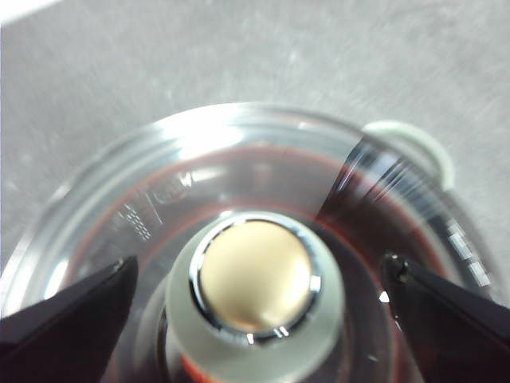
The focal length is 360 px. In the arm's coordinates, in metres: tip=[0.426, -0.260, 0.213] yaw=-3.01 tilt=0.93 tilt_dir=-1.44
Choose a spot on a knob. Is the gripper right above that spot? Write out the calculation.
Knob: pixel (255, 276)
Where the gripper would land: (260, 265)
Offset right in the picture ≈ -0.002 m
Offset up in the picture ≈ -0.005 m
Picture right, in the arm's axes = (cos(yaw), sin(yaw)) = (cos(-3.01), sin(-3.01)) = (-0.991, -0.131)
Picture up, in the arm's axes = (-sin(yaw), cos(yaw)) = (0.131, -0.991)
Move = offset right × picture right + offset up × picture up = -0.002 × (-0.991, -0.131) + (-0.005) × (0.131, -0.991) = (0.001, 0.005) m
Target = tip + move = (0.426, -0.260) + (0.001, 0.005) = (0.427, -0.255) m
Length of the move = √(0.001² + 0.005²) = 0.005 m
Lined up (within 0.02 m)? 0.005 < 0.02, so yes
